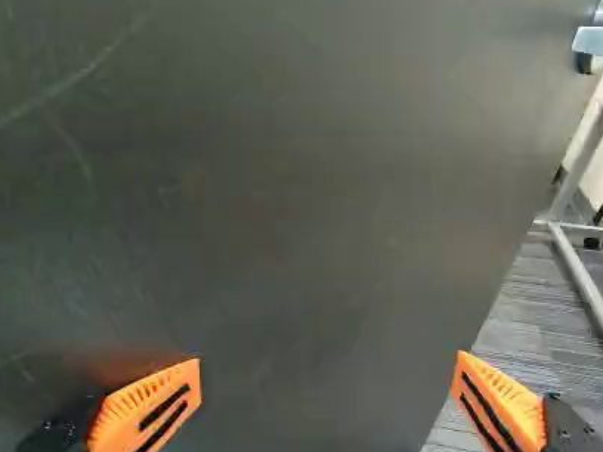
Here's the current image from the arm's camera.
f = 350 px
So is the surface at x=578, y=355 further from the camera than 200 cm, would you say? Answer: nope
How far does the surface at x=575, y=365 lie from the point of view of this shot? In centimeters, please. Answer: 111.9 cm
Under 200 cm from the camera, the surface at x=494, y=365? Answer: yep
